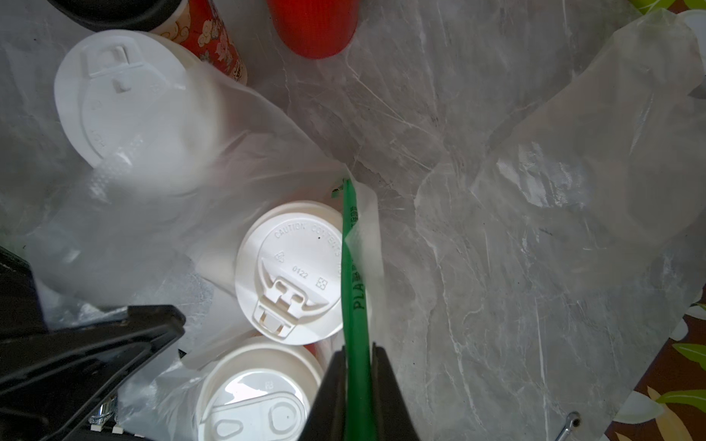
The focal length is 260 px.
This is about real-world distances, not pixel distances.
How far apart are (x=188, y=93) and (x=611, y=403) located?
2.185ft

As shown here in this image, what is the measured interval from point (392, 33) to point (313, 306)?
1.076 ft

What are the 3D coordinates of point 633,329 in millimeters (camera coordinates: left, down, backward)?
(-438, 159, -404)

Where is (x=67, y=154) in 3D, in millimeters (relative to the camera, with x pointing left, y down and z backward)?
(344, -74, -306)

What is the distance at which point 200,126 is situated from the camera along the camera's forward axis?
0.153 metres

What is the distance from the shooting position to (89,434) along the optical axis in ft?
1.040

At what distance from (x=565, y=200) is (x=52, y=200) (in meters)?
0.619

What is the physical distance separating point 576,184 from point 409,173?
0.190 m

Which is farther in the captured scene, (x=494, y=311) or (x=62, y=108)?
(x=494, y=311)

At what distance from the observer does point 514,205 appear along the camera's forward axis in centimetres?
36.5

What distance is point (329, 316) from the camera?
0.163 meters

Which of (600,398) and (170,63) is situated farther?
(600,398)

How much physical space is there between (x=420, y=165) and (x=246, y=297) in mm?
270

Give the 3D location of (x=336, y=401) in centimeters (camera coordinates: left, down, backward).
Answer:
(0.4, 4.5, -6.8)

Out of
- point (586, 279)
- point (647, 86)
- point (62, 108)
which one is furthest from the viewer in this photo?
point (586, 279)

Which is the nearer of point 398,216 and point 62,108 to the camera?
point 62,108

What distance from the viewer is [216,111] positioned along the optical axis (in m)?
0.160

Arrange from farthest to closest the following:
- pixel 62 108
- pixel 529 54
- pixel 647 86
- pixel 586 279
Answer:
pixel 586 279 → pixel 529 54 → pixel 647 86 → pixel 62 108

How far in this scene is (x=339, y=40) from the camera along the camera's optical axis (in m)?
0.300

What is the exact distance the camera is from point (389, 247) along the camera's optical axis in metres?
0.354

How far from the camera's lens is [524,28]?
343 mm

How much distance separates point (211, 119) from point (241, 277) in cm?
9.3

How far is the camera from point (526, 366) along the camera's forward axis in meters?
0.392
